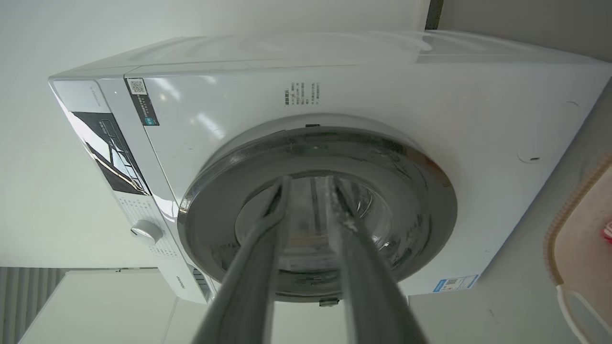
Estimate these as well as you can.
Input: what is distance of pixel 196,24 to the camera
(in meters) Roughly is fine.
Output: 0.83 meters.
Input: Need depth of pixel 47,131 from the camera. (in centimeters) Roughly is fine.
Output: 102 centimeters.
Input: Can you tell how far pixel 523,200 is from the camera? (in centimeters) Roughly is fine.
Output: 49 centimeters.
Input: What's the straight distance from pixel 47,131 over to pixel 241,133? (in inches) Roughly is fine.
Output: 50 inches.
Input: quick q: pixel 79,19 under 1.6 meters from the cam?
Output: Yes.
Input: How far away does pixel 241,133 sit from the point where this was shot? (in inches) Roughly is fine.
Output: 14 inches.
